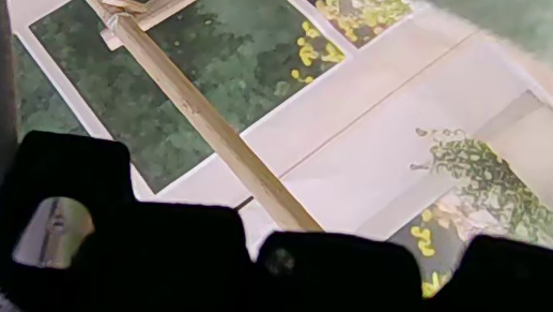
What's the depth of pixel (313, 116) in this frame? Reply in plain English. Estimated at 20.0in.
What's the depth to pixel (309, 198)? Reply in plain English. Estimated at 19.0in.
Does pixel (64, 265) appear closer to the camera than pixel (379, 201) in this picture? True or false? True
